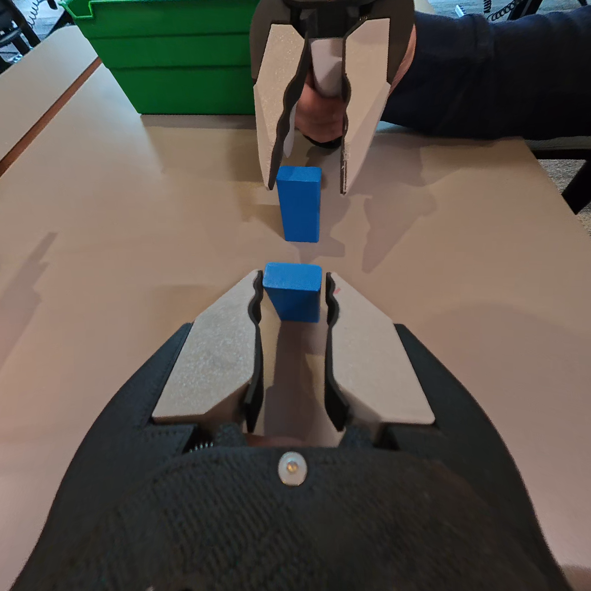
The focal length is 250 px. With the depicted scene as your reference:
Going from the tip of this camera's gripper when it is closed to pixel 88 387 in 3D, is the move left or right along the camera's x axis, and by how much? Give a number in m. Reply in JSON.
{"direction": "left", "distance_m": 0.139}

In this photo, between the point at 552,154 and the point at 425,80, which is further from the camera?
the point at 552,154

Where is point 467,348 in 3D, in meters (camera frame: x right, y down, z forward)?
(0.114, 0.035, 0.164)

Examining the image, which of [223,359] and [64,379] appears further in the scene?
[64,379]

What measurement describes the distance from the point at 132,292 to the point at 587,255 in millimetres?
359

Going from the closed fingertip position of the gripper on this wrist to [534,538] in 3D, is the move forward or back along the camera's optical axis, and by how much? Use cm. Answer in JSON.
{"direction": "back", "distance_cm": 10.8}

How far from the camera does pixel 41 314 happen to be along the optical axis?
19.7 cm

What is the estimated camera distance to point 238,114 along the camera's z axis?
1.047 ft

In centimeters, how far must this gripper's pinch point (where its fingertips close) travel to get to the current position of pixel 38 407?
19.0

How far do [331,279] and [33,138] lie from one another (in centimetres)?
46.0

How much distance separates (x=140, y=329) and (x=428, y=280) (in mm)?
221

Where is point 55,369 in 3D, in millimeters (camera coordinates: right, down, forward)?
(-169, 52, 174)

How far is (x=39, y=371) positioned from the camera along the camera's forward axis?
174 mm

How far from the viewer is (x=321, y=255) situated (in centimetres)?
20.7

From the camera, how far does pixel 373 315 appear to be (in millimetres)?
98

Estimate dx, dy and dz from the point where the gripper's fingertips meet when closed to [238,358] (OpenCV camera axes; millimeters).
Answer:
(-18, 35, -73)

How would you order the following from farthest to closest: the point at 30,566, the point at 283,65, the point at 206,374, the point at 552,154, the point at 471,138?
the point at 552,154
the point at 471,138
the point at 283,65
the point at 206,374
the point at 30,566

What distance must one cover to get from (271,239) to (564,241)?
0.781 feet

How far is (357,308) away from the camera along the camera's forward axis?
3.98 inches

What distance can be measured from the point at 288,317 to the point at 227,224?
11.6cm

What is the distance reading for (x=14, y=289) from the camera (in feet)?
0.687

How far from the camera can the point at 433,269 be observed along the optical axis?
0.194 metres

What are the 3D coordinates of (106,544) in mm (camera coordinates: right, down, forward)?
(-31, 41, 41)

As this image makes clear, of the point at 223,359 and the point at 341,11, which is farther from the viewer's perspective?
the point at 341,11

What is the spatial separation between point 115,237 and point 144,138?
0.535ft

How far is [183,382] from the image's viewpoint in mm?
71

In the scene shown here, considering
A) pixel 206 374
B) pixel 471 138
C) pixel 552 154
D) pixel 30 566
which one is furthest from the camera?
pixel 552 154
